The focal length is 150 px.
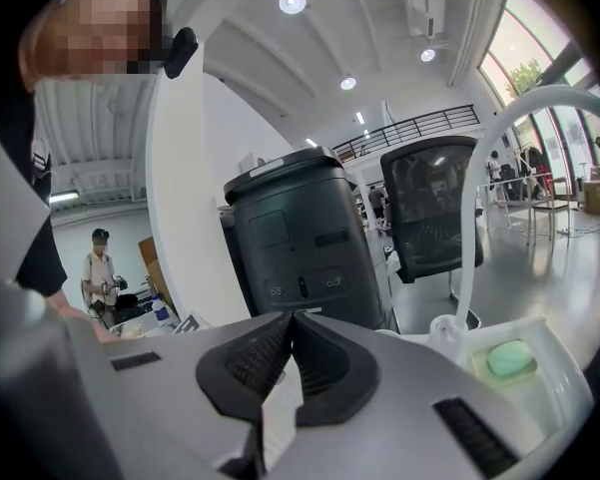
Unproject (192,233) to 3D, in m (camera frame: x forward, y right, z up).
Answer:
(0.468, -0.384, 0.024)

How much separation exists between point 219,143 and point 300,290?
210.6 centimetres

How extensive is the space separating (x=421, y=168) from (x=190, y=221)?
91.0cm

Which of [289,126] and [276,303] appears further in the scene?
[289,126]

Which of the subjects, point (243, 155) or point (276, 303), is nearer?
point (276, 303)

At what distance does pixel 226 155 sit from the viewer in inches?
66.98

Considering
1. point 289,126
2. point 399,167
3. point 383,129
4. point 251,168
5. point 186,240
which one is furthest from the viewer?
point 289,126

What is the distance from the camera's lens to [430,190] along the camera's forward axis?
20.05 inches

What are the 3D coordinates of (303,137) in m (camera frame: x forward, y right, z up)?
(5.528, 0.180, 4.268)

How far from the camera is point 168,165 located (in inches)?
15.93

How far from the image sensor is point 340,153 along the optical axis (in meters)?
5.284

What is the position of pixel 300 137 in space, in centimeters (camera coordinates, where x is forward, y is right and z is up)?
(555.0, 5.6, 428.5)

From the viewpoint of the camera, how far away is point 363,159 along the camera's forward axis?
15.048 feet

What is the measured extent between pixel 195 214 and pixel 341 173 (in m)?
0.576

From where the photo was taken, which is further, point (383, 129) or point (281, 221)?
point (383, 129)

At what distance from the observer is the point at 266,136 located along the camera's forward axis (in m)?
2.474

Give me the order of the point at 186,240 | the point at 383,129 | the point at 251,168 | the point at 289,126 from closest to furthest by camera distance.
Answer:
1. the point at 186,240
2. the point at 251,168
3. the point at 383,129
4. the point at 289,126

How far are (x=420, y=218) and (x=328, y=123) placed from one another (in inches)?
242.73

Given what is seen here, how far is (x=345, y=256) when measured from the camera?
0.527m

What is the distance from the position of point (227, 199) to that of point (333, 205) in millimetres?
441

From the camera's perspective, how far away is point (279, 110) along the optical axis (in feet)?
14.923

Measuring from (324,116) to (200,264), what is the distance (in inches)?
255.84

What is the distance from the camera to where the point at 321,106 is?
172.57 inches
